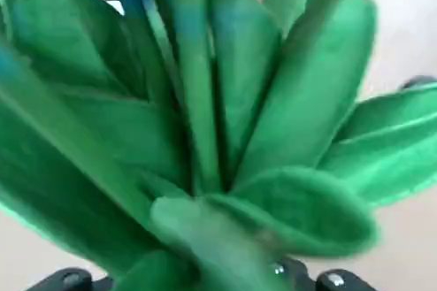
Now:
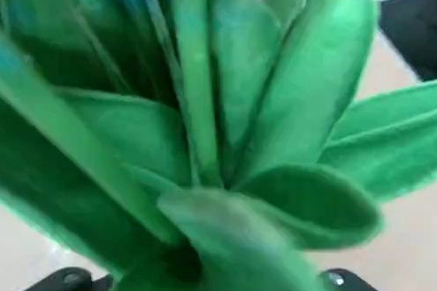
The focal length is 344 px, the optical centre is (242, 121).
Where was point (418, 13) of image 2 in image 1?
out of view
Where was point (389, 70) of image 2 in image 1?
out of view
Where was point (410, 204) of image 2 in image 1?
out of view
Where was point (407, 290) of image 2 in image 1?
out of view
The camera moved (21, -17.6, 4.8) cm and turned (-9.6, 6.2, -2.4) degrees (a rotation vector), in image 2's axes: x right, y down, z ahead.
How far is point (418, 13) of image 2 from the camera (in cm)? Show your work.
Same point in image 1: out of view, so can't triangulate
Estimated depth: about 105.4 cm
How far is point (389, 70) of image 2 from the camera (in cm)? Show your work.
Same point in image 1: out of view, so can't triangulate
Estimated depth: about 75.7 cm
